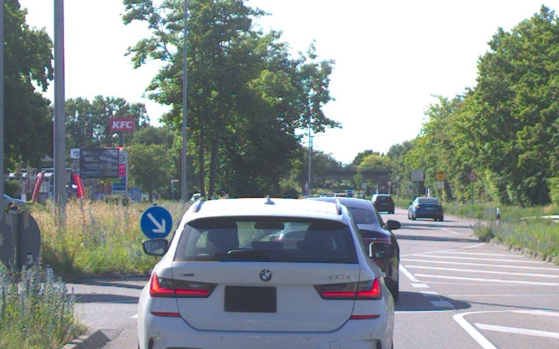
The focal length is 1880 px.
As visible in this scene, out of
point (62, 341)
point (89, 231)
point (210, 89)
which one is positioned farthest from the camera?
point (210, 89)

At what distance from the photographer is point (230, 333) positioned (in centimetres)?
1222

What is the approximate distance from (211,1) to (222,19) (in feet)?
3.83

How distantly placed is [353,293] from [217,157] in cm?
6476

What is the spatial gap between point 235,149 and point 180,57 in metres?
4.31

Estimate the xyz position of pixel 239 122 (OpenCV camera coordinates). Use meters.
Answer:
(-1.60, -2.07, 75.27)

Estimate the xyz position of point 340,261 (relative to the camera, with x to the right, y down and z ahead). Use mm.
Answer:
(399, 565, 12278)

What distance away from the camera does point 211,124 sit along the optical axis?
7666cm

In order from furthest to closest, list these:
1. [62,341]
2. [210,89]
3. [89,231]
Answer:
[210,89]
[89,231]
[62,341]

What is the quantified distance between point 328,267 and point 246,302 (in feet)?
1.93

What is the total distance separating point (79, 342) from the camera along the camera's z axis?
16897 mm

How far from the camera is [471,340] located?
19.3m

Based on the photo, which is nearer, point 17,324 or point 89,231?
point 17,324

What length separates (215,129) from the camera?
76908 mm

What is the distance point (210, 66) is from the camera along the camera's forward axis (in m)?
77.0

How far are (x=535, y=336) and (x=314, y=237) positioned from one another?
26.2ft

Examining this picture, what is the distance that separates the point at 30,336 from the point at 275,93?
62.3 m

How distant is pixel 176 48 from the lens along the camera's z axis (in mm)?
77110

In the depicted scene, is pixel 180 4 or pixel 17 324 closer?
pixel 17 324

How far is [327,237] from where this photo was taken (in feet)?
40.7

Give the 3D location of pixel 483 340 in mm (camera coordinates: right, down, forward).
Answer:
(2088, 1691, 19165)

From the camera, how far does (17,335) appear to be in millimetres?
14785

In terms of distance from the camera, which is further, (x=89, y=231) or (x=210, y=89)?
(x=210, y=89)
